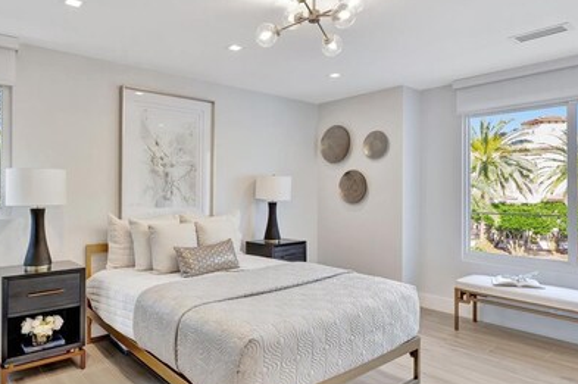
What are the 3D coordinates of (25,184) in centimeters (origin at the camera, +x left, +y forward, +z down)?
(193, 274, -5)

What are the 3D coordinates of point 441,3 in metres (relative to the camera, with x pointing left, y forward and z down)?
(-0.96, 2.69, -1.21)

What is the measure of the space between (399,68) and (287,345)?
306cm

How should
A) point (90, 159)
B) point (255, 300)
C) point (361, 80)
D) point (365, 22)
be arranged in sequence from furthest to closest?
point (361, 80), point (90, 159), point (365, 22), point (255, 300)

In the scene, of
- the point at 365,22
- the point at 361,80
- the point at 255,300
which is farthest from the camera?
the point at 361,80

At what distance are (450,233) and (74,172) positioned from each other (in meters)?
4.02

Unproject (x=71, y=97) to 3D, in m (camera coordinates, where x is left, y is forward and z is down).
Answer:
(1.95, 3.39, -0.84)

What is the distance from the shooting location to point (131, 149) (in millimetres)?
3736

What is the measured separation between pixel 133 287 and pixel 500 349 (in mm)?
3171

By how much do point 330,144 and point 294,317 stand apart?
3506 millimetres

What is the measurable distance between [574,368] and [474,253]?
4.91 ft

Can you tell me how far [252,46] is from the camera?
11.1 ft

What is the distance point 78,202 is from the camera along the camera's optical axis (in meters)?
3.43

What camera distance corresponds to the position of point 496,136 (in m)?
4.57

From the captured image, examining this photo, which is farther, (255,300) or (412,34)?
(412,34)

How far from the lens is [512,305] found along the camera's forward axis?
3886 millimetres

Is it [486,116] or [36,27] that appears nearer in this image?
[36,27]

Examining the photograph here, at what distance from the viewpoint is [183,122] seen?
13.6ft

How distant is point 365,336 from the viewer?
249cm

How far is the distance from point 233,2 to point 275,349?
211 centimetres

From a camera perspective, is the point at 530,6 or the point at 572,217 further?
the point at 572,217

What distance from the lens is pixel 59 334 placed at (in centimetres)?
300

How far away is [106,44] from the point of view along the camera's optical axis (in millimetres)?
3227
